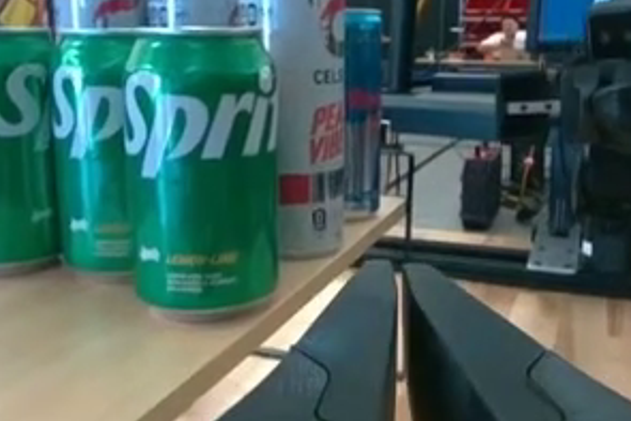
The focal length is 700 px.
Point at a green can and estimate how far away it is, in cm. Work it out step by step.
Location: (197, 69)
Endpoints: (201, 28), (201, 317)
Span in the image = 317 − 28 = 289 px
True span ≈ 11.7 cm
Depth = focal length × true span ÷ span in the image = 700 × 11.7 ÷ 289 = 28.3 cm
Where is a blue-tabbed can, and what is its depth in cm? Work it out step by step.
Location: (364, 28)
Endpoints: (362, 9), (362, 216)
Span in the image = 216 − 9 = 207 px
True span ≈ 13.2 cm
Depth = focal length × true span ÷ span in the image = 700 × 13.2 ÷ 207 = 44.6 cm
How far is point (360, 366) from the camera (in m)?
0.070
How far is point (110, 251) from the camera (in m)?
0.329
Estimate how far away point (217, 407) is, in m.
0.499
